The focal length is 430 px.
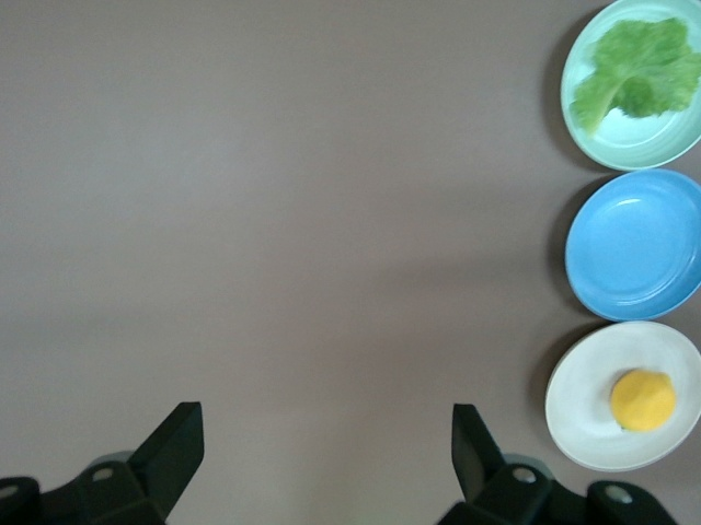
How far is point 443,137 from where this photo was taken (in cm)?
52.2

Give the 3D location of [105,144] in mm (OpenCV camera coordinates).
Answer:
(-299, -148, 508)

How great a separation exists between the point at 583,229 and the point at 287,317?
0.401 metres

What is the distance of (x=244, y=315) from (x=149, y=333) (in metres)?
0.130

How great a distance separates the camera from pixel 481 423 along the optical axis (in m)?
0.133

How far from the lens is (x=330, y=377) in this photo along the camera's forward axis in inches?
23.05

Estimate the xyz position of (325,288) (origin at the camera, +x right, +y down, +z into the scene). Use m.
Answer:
(-0.037, 0.027, 0.557)

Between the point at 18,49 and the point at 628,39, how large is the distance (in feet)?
2.310

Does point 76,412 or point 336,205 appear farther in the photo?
point 76,412

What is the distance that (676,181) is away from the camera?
0.525 metres

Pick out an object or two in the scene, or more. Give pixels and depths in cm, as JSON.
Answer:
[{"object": "beige-pink plate", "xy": [570, 407], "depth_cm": 60.3}, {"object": "lettuce", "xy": [635, 82], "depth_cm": 49.5}, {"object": "lemon", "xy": [643, 399], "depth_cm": 55.9}, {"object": "mint green plate", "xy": [641, 148], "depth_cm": 52.3}]

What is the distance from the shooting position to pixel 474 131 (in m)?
0.522

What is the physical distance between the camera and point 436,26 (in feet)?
1.623

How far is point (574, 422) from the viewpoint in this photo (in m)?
0.608

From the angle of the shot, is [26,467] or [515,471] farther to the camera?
[26,467]

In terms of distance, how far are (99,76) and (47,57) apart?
5.8 centimetres

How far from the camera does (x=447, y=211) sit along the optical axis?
542 mm

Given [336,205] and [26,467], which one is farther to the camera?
[26,467]
